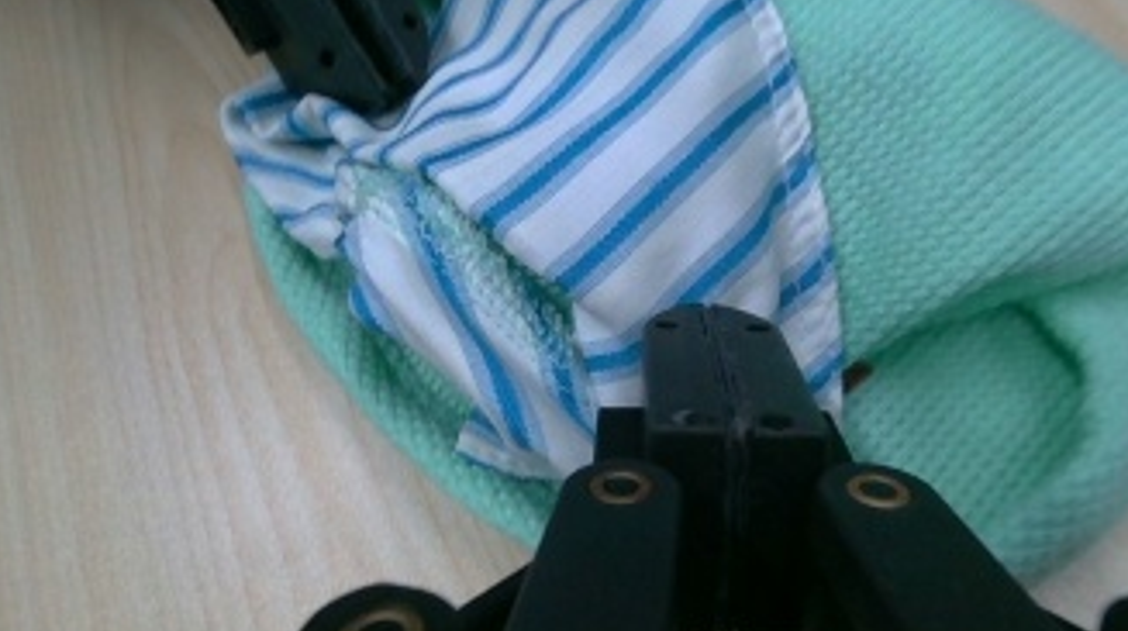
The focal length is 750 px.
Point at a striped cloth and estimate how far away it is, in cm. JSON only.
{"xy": [577, 194], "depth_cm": 9.6}
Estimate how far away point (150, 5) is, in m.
0.192
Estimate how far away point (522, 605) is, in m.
0.055
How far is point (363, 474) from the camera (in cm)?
12.6
